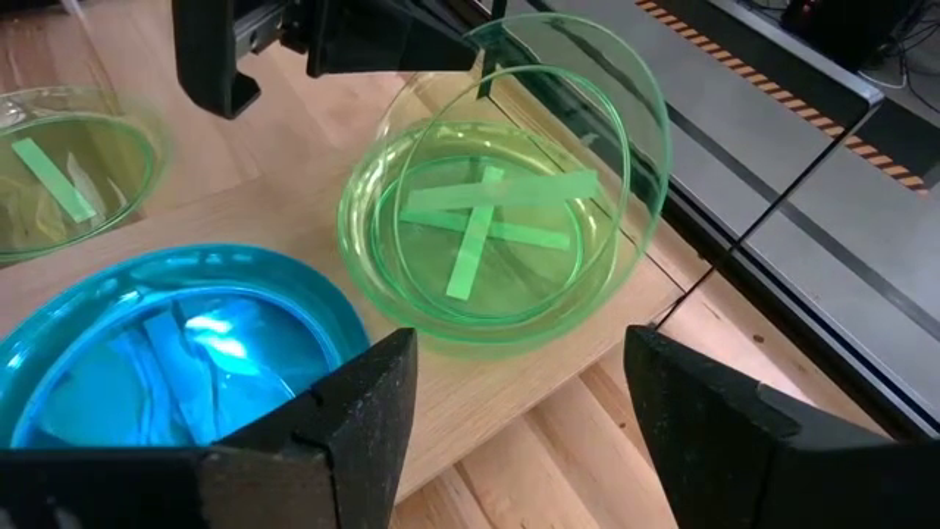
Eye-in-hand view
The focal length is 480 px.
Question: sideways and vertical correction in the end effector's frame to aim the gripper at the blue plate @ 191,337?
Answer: 14.7 cm left / 5.5 cm down

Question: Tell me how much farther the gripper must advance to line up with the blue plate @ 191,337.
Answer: 10.2 cm

